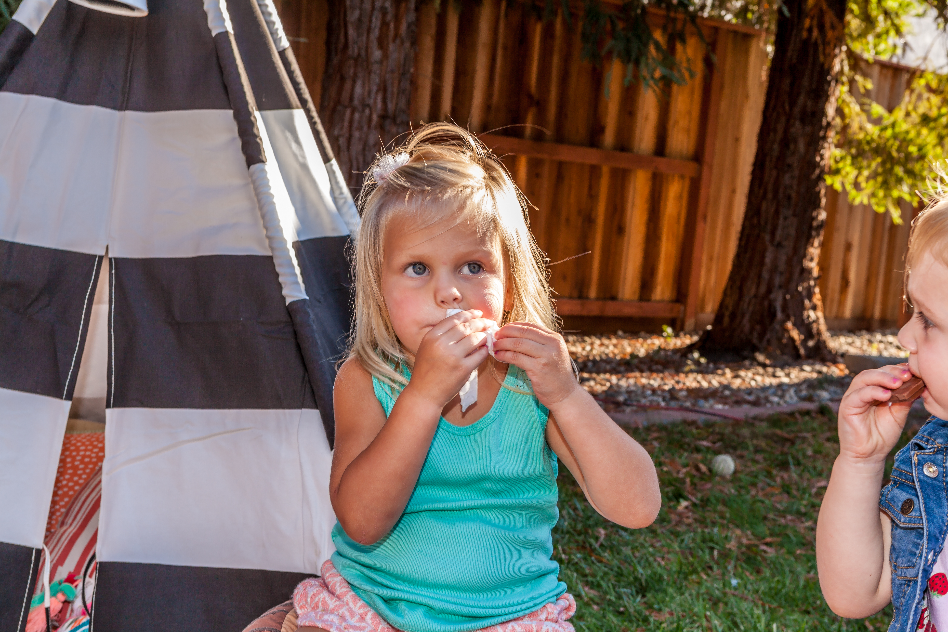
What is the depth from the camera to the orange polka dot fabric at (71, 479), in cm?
254.9
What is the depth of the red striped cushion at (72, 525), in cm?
228.9
